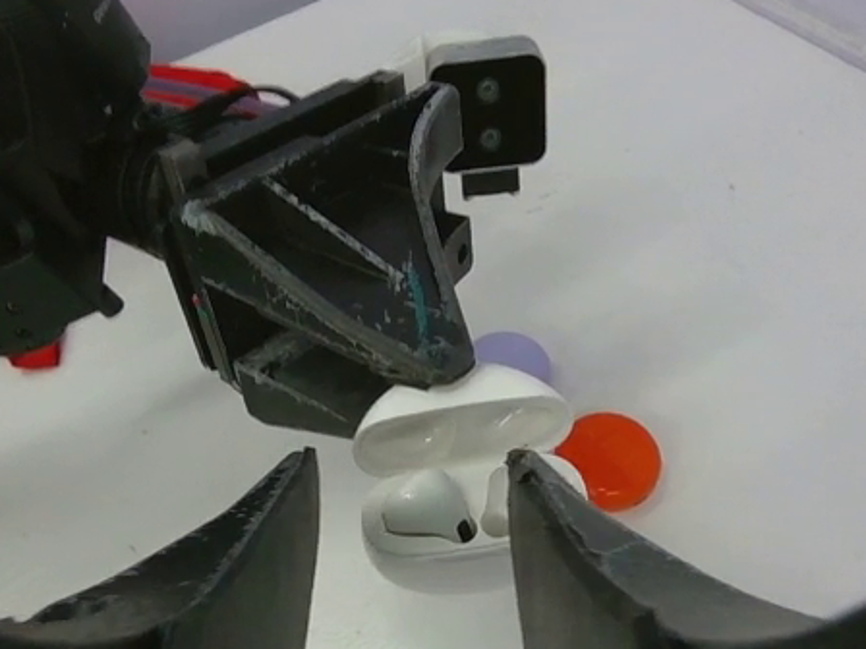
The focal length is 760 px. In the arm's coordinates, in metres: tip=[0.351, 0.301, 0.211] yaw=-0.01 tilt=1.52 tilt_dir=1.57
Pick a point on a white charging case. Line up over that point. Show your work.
White charging case: at (453, 431)
Going straight down, the gripper lands at: (419, 489)
Gap right in the picture ≈ 0.007 m
Gap up in the picture ≈ 0.011 m
Picture right, in the arm's axes = (cos(yaw), sin(yaw)) = (cos(-0.01), sin(-0.01)) = (1.000, -0.010)
Picture up, in the arm's axes = (-sin(yaw), cos(yaw)) = (0.010, 1.000)
Move = gap right * picture right + gap up * picture up = 0.007 * (1.000, -0.010) + 0.011 * (0.010, 1.000) = (0.007, 0.011) m
New position = tip + move = (0.351, 0.301) + (0.007, 0.011) = (0.358, 0.312) m
Length of the move = sqrt(0.007^2 + 0.011^2) = 0.013 m
Lined up before the move (within 0.02 m)? 0.013 < 0.02, so yes
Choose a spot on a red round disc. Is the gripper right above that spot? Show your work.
Red round disc: at (607, 460)
Going straight down, the gripper lands at: (419, 489)
Gap right in the picture ≈ 0.069 m
Gap up in the picture ≈ 0.100 m
Picture right, in the arm's axes = (cos(yaw), sin(yaw)) = (cos(-0.01), sin(-0.01)) = (1.000, -0.010)
Picture up, in the arm's axes = (-sin(yaw), cos(yaw)) = (0.010, 1.000)
Move = gap right * picture right + gap up * picture up = 0.069 * (1.000, -0.010) + 0.100 * (0.010, 1.000) = (0.070, 0.099) m
New position = tip + move = (0.351, 0.301) + (0.070, 0.099) = (0.421, 0.400) m
Length of the move = sqrt(0.070^2 + 0.099^2) = 0.121 m
Lined up (within 0.02 m)? 0.121 >= 0.02, so no
